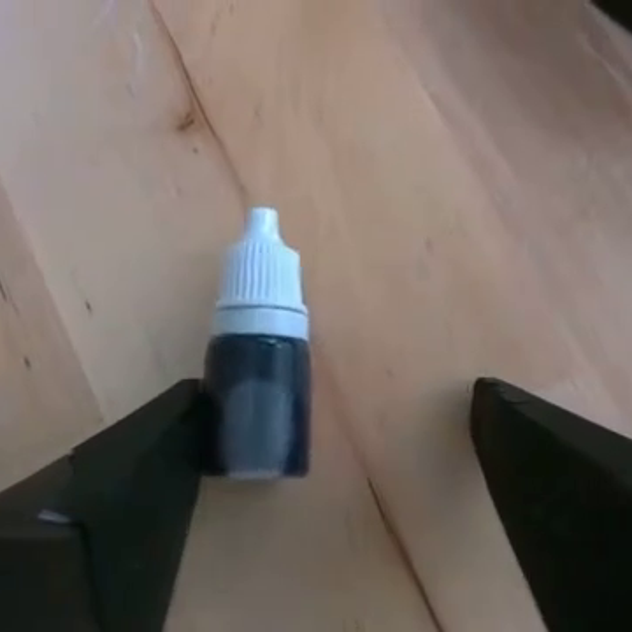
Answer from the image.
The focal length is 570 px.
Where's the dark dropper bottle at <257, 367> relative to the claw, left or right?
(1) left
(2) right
1
